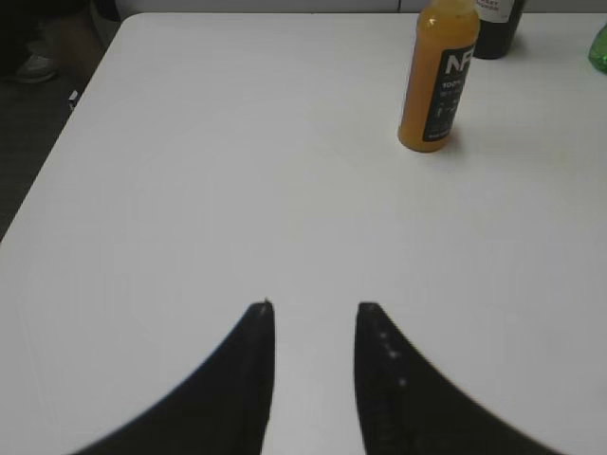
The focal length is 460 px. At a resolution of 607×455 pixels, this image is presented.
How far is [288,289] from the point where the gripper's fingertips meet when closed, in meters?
0.23

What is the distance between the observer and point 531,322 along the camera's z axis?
31.9cm

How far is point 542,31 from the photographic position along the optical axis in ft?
1.80

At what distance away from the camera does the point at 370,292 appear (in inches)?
13.40

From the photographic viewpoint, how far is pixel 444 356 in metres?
0.31

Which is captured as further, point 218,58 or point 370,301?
point 218,58

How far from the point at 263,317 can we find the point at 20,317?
309 mm

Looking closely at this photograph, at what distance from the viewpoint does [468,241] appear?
365 millimetres

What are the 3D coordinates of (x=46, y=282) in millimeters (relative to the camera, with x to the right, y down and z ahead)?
(-199, 53, 360)

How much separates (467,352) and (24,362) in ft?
0.98

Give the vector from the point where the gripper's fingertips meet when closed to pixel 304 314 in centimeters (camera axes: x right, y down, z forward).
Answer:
(-0.3, 3.9, 21.2)

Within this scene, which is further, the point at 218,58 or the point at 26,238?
the point at 218,58

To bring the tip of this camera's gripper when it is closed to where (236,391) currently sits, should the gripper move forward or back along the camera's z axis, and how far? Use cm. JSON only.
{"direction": "back", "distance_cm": 4.2}

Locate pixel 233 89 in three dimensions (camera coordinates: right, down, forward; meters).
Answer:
(-0.079, -0.137, 0.511)

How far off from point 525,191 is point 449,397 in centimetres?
36.0

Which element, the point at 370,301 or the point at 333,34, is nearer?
the point at 370,301

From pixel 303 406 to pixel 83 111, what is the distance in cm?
38.8

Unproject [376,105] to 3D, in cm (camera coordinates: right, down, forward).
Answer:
(7.2, -11.2, 47.9)

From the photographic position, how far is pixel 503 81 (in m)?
0.49

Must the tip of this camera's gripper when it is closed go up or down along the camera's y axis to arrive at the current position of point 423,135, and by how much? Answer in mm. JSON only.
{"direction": "up", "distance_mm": 103}

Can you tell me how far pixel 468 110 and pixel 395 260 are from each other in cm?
19.9

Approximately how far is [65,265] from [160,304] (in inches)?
3.55

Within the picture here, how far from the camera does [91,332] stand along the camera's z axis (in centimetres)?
33.1

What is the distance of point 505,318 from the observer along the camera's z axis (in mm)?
322

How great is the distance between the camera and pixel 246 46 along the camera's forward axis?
56.5 cm
